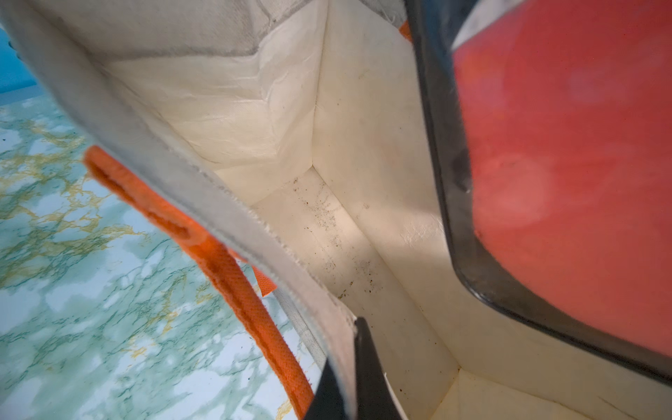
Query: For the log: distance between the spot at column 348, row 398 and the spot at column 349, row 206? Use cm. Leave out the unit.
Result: 25
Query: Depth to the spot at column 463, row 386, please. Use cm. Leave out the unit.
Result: 28
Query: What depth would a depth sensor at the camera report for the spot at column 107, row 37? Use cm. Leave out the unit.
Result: 7
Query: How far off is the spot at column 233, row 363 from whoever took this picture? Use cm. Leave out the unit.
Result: 25
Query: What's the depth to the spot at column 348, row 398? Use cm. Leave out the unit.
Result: 6
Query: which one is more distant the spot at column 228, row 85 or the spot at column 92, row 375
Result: spot at column 92, row 375
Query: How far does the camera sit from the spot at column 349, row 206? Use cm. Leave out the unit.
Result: 31
